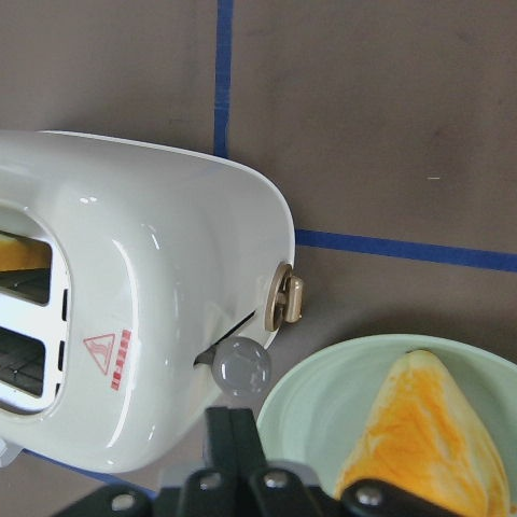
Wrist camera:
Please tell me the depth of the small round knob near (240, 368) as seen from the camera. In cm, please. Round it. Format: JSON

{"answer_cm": 19}

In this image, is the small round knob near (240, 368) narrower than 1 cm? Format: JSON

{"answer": false}

